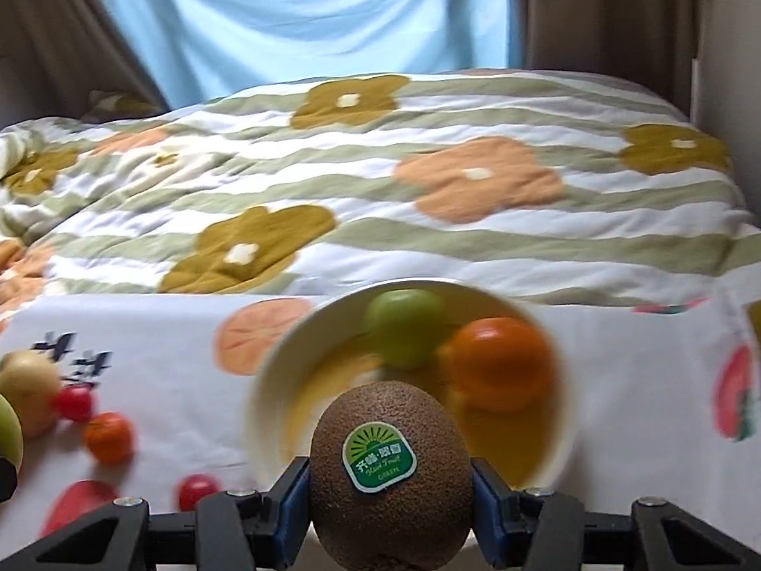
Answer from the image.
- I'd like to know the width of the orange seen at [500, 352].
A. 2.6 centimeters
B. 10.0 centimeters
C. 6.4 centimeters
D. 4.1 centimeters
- C
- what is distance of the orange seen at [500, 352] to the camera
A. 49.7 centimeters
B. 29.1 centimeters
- B
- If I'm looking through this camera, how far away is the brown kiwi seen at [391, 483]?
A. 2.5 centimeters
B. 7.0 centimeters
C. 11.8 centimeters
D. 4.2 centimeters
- C
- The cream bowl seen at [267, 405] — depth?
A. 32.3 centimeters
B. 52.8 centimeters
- A
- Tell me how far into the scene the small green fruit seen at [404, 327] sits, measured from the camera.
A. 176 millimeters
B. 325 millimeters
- B
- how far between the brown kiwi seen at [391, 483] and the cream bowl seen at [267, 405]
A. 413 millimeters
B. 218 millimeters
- B
